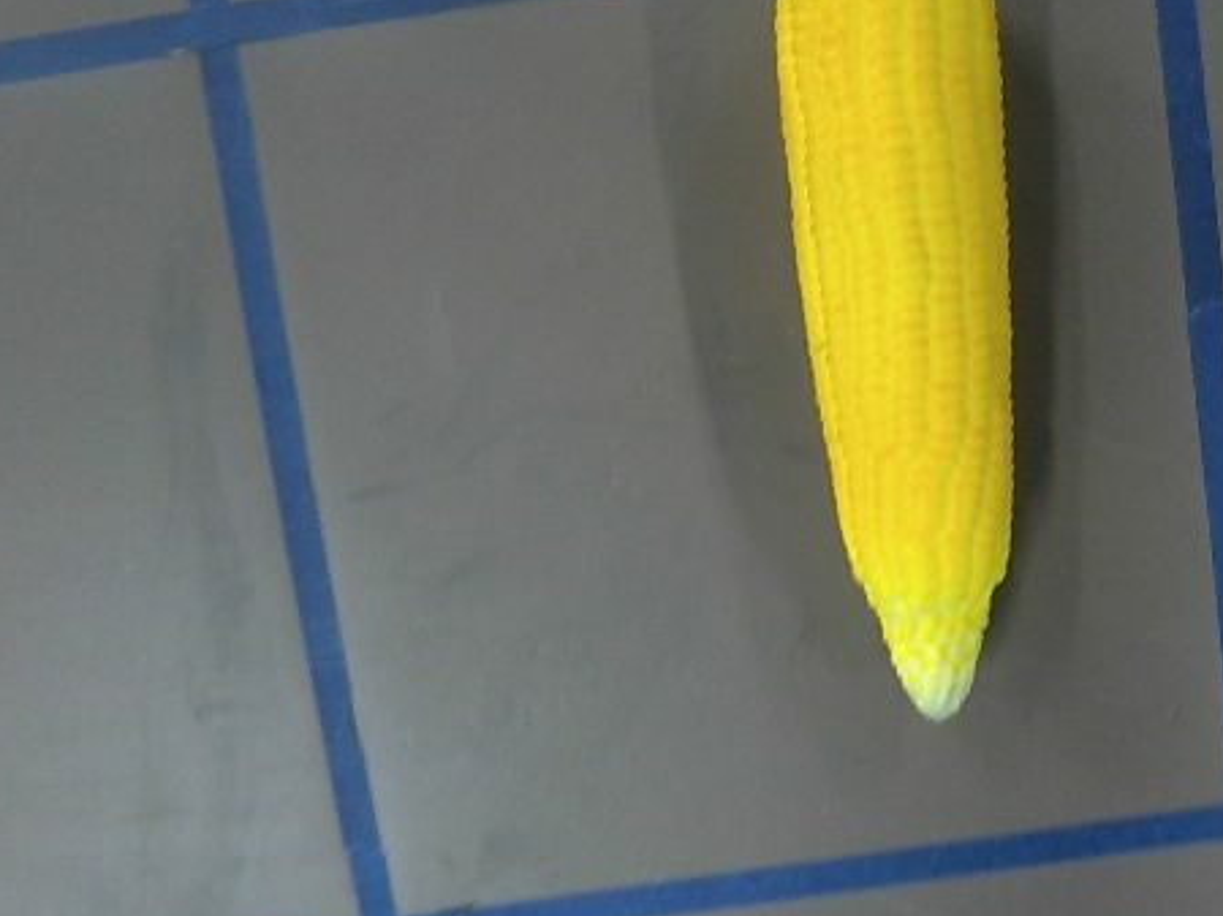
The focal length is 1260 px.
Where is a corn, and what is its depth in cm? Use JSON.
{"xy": [884, 17], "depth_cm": 26.1}
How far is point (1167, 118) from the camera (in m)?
0.309
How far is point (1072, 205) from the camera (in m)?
0.312
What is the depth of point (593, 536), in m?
0.324
